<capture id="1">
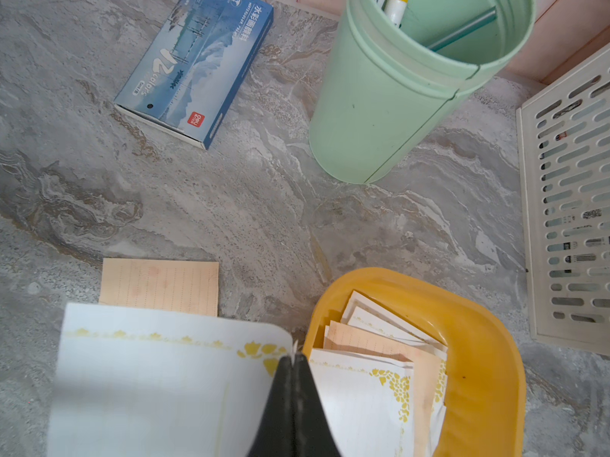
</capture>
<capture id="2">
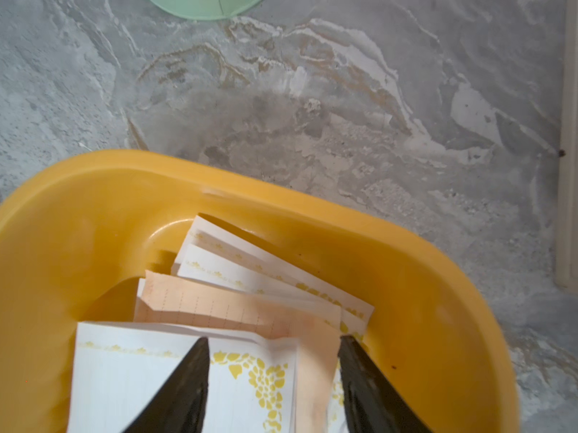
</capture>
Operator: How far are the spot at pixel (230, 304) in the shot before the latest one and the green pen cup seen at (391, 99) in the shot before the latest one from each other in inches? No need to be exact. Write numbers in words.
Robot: Eight inches.
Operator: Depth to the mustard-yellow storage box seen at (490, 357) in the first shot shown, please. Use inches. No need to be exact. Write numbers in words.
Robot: Nine inches.
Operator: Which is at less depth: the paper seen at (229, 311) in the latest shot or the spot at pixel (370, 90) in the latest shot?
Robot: The paper seen at (229, 311) in the latest shot.
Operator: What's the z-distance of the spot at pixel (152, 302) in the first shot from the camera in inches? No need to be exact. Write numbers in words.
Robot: Nine inches.
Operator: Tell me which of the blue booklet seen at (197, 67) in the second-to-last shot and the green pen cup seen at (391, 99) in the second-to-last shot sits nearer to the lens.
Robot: The green pen cup.
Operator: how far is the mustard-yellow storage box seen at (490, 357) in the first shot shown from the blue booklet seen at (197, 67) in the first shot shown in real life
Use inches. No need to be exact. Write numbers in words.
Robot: Fifteen inches.
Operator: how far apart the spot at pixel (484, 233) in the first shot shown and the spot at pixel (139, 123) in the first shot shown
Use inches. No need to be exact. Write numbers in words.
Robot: Sixteen inches.
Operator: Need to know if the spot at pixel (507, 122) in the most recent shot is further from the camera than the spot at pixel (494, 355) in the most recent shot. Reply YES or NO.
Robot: YES.
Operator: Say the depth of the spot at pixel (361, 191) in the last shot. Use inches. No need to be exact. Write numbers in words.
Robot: Five inches.
